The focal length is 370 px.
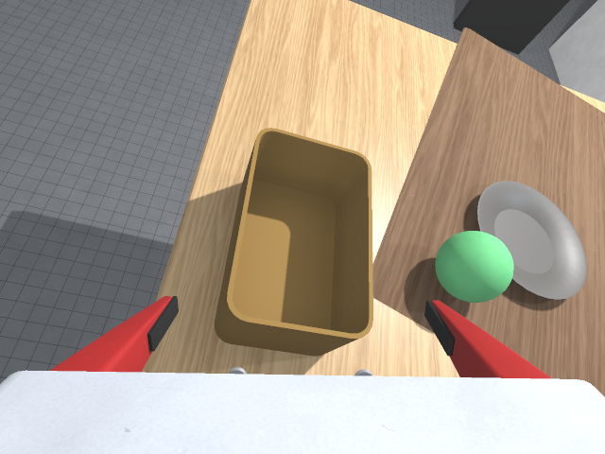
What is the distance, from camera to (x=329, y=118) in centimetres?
42.9

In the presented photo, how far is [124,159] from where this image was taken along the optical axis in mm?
1110

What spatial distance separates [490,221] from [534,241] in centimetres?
6.6

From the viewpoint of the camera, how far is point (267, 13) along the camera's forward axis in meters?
0.481

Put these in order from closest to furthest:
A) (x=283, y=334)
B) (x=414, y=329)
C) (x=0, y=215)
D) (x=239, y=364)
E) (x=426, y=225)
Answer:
(x=283, y=334)
(x=239, y=364)
(x=414, y=329)
(x=426, y=225)
(x=0, y=215)

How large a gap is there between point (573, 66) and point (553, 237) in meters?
2.231

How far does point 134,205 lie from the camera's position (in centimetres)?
105.6

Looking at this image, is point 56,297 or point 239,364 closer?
point 239,364

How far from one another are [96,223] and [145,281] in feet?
0.681

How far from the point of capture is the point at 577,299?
420mm

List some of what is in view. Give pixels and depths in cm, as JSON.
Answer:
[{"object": "ball", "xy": [474, 266], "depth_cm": 32.0}, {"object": "plate", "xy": [534, 238], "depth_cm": 43.7}, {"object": "bin", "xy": [300, 249], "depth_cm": 33.9}]

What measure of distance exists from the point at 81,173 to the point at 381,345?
1.032 meters

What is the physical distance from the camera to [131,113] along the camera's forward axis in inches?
46.77

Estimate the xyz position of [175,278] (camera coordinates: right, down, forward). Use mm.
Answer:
(-100, 41, 296)

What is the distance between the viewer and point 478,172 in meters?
0.467

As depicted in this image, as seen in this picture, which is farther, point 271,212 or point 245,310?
point 271,212

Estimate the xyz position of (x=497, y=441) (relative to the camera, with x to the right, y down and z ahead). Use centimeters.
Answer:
(4.0, 4.4, 7.7)

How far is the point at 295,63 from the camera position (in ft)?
1.488
